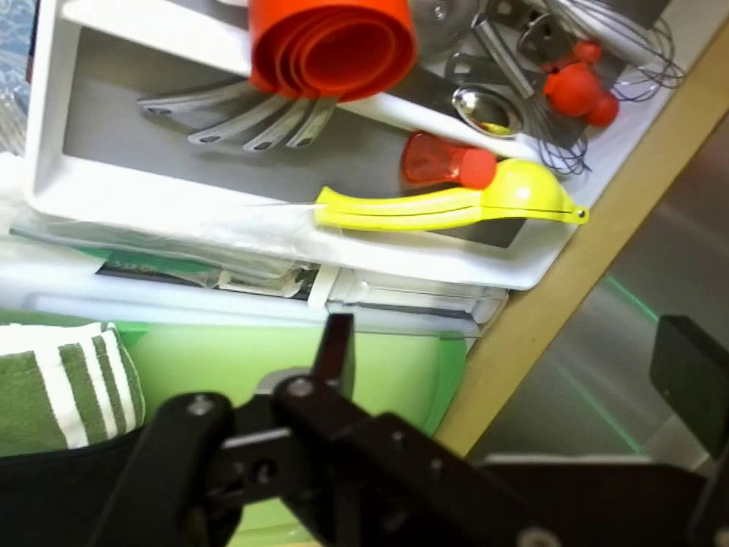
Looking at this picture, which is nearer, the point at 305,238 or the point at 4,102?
the point at 4,102

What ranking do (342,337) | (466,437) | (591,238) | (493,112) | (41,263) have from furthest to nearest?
(466,437) → (591,238) → (493,112) → (41,263) → (342,337)

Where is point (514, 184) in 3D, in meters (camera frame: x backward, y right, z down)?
(-0.444, 0.121, -0.072)

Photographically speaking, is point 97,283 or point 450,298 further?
point 450,298

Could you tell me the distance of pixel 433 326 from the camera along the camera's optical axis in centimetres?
53.8

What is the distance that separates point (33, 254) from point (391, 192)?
26.1 cm

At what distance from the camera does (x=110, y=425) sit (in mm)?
384

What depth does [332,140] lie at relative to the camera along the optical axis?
419mm

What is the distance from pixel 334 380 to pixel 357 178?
0.335 meters

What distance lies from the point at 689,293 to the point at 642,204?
88mm

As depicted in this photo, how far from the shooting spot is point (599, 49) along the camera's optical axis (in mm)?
435

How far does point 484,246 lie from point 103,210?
33.2 cm

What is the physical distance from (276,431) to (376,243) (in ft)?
1.200

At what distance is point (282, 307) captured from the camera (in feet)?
1.578

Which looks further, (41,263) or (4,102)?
(41,263)

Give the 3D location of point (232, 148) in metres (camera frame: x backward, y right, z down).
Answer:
(-0.397, -0.092, -0.088)

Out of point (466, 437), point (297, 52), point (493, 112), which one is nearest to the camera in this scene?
point (297, 52)

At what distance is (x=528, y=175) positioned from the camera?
17.52 inches

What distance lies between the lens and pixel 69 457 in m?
0.377

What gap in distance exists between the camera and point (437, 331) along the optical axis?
1.761 ft

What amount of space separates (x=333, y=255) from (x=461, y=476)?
36.9 cm

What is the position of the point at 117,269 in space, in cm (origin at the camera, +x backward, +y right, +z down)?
(-42.7, -18.3, -0.3)

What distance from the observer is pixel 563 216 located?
461mm
